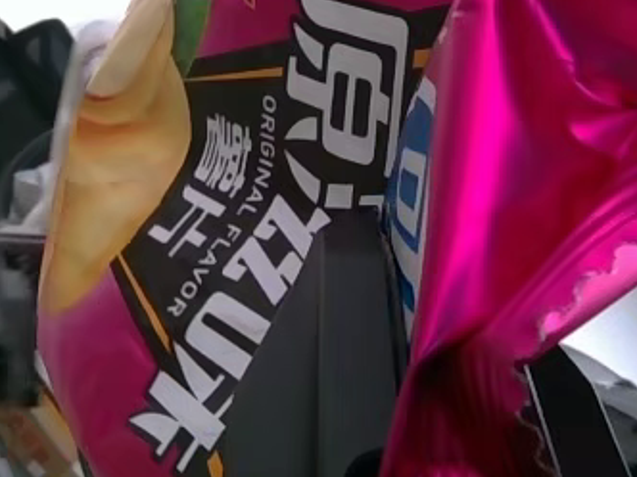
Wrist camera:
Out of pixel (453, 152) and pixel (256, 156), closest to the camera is pixel (453, 152).
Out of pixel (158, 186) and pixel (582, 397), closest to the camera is pixel (582, 397).
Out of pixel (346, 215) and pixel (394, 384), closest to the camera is pixel (394, 384).
